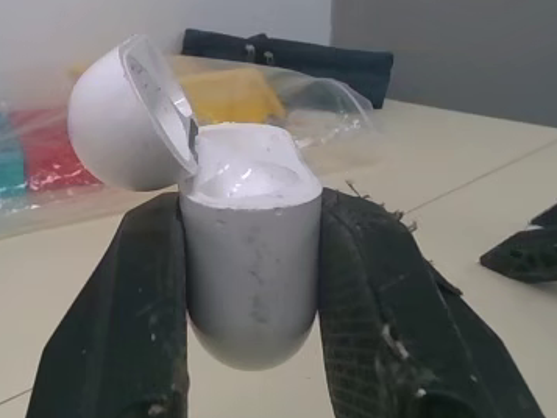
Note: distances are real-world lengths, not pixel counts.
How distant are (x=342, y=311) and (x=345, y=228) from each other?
10 millimetres

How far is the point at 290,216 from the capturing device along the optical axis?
81 millimetres

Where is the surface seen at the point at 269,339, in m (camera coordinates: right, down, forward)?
(-0.001, 0.018, 0.088)

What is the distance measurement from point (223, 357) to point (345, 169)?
436mm

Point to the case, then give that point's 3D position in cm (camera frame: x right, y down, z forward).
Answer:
(242,255), at (-0.5, 0.6, 8.2)

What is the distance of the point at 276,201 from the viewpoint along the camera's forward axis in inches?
3.18

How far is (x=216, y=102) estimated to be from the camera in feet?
1.867

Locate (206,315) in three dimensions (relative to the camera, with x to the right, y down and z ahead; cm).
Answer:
(-1.0, 1.5, 8.7)

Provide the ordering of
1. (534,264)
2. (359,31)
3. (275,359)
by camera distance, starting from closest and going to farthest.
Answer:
(275,359) → (534,264) → (359,31)

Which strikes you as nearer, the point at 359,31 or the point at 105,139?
the point at 105,139

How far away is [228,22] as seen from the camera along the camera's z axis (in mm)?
825

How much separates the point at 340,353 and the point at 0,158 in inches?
16.77

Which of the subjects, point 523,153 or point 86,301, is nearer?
point 86,301

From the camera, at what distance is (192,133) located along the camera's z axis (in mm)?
91

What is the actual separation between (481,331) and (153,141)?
46 mm

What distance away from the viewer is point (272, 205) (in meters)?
0.080

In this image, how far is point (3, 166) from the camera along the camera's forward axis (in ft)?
1.408

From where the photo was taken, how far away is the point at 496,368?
65 millimetres
